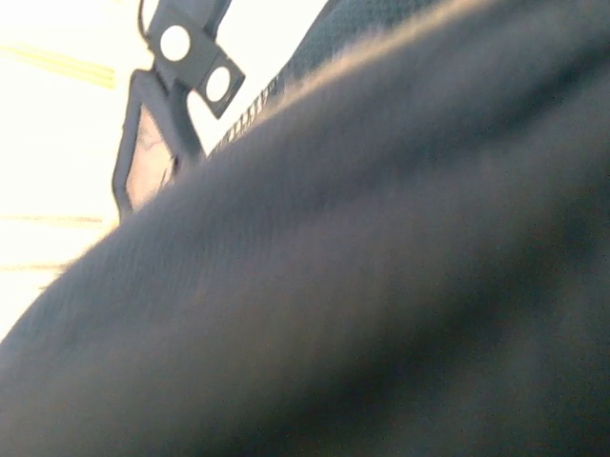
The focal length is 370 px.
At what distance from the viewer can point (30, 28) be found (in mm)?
452

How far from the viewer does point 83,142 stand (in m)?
0.513

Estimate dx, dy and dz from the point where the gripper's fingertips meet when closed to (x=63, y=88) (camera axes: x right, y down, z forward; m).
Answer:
(-0.321, -0.219, 0.391)

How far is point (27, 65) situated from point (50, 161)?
11.8cm

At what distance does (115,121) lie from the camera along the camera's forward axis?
53.2cm

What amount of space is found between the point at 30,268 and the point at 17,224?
64mm

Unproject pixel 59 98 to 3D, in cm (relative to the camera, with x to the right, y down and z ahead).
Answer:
(-32.5, -17.0, 48.5)

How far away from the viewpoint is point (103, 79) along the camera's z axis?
51.1 centimetres

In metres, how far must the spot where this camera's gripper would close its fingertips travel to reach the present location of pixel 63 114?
0.545

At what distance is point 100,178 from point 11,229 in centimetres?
12.6

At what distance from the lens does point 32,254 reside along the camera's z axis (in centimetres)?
50.1

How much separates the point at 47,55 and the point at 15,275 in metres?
0.291

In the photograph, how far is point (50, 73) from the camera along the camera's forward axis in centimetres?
47.4

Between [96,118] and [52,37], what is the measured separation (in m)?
0.105

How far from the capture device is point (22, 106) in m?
0.462

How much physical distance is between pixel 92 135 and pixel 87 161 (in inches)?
1.46

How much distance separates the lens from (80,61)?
49.1 cm

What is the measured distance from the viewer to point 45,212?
0.501m

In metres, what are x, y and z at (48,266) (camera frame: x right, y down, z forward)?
(-0.362, 0.054, 0.515)

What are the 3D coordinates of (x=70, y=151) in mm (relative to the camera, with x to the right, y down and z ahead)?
(-324, -104, 505)
